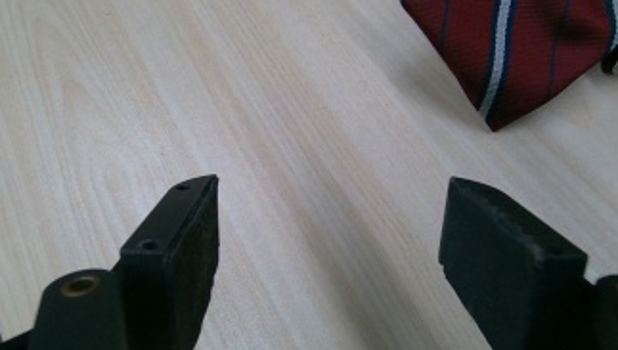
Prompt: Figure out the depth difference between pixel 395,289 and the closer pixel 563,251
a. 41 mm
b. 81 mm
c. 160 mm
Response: b

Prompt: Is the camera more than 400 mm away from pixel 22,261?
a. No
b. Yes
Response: a

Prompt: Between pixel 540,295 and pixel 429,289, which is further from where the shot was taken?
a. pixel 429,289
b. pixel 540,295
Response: a

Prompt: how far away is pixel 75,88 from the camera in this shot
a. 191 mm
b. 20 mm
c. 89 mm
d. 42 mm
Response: a

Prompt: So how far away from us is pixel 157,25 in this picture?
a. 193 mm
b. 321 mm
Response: a

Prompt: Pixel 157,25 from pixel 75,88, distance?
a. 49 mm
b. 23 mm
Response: a

